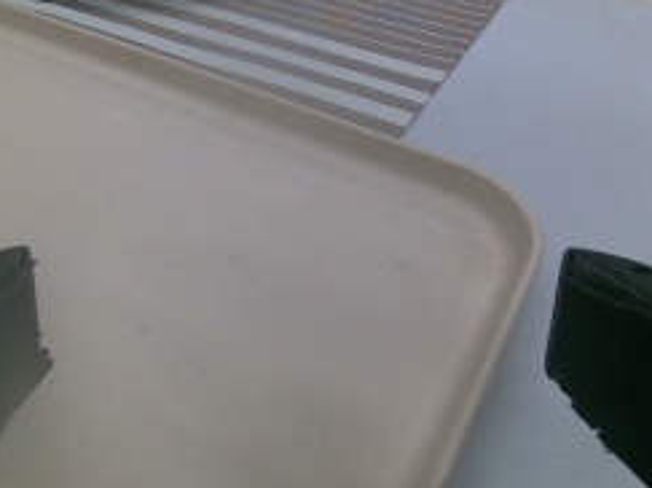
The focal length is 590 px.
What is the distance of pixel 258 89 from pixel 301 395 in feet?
0.438

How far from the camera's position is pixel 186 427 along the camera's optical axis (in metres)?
0.143

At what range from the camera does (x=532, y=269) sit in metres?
0.178

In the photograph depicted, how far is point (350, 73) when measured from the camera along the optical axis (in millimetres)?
275

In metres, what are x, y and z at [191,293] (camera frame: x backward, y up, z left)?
(-0.173, -0.015, 0.041)

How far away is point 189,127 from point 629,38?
0.238 meters

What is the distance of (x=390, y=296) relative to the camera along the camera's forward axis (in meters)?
0.180

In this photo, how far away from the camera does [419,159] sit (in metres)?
0.215

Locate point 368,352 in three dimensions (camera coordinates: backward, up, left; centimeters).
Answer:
(-16.5, -3.0, -1.1)

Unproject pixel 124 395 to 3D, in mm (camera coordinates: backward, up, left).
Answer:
(-147, -40, 53)

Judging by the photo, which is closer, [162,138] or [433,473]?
[433,473]

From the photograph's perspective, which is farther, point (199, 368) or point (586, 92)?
point (586, 92)

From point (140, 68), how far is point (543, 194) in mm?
174

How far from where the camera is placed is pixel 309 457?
142 millimetres

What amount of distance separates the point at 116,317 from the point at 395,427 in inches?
3.24

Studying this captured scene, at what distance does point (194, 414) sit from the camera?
0.478ft

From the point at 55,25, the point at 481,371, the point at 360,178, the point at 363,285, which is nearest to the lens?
the point at 481,371

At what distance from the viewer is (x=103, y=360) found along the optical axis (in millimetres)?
153

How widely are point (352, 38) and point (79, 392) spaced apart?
22.6 centimetres

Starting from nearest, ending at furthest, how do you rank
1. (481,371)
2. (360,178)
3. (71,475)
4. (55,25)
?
(71,475), (481,371), (360,178), (55,25)

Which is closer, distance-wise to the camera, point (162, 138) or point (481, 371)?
point (481, 371)

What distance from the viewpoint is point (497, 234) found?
0.201 metres

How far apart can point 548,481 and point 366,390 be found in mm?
47
